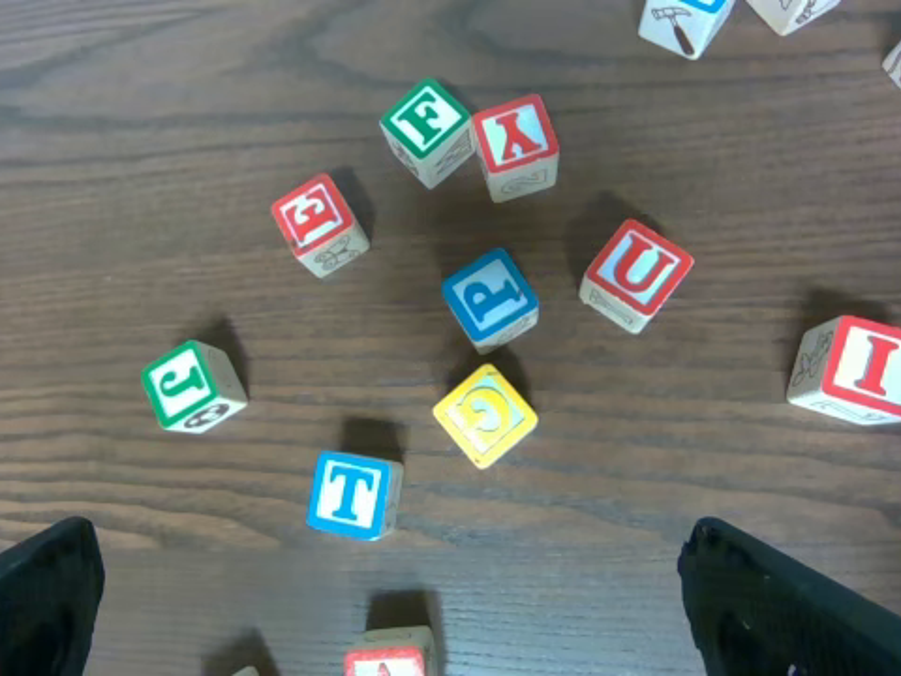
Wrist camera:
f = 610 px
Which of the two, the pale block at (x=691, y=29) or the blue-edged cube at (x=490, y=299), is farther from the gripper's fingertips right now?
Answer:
The pale block.
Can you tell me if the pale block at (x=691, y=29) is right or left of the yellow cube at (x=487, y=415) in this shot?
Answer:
Right.
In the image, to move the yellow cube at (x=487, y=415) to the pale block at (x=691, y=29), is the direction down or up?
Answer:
Up.
